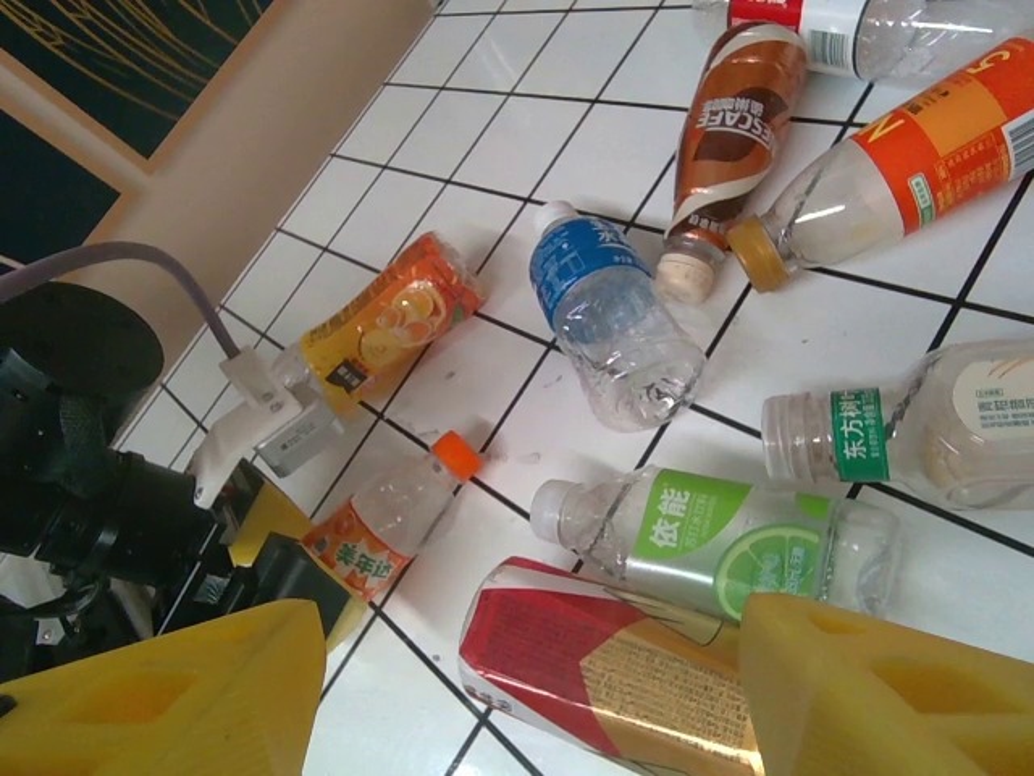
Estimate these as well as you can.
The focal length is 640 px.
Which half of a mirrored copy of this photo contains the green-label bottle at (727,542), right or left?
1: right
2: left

2

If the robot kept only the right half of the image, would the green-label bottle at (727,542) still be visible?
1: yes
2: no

1

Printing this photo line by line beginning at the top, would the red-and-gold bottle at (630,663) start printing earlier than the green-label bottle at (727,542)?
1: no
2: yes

1

